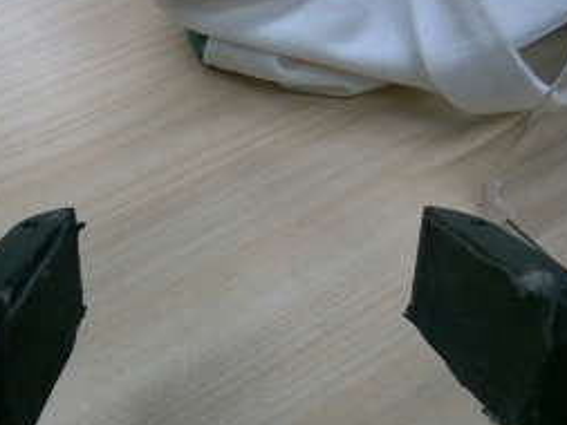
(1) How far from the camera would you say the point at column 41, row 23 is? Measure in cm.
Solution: 22.1 cm
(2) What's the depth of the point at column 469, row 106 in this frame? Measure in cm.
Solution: 17.8 cm
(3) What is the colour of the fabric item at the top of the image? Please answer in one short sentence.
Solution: The fabric item is mostly white.
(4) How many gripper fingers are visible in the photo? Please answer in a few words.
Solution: Two gripper fingers.
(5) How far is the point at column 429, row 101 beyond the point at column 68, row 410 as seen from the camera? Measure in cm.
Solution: 8.0 cm
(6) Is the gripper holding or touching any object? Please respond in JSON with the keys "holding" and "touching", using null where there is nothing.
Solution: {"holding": null, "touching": null}
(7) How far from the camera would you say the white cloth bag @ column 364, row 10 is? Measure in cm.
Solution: 17.7 cm
